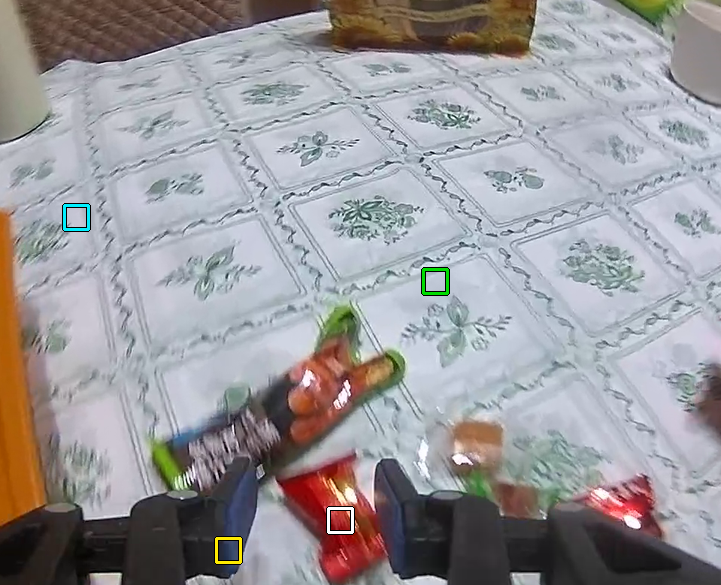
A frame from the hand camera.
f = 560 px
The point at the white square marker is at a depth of 8 inches.
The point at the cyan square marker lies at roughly 13 inches from the camera.
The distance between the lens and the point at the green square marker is 11 inches.
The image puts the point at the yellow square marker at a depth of 4 inches.
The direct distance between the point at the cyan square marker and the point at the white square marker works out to 10 inches.
